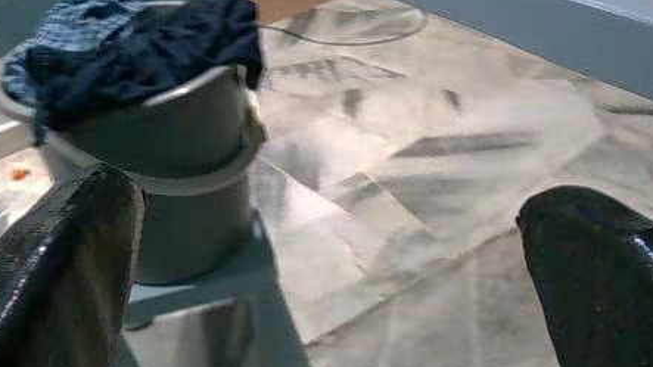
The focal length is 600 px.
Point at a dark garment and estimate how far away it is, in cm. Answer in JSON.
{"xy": [168, 49], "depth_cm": 71.9}
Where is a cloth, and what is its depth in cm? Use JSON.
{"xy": [93, 16], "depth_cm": 78.8}
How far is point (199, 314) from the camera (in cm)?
116.4
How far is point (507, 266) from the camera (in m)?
1.177
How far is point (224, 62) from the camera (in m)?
0.689
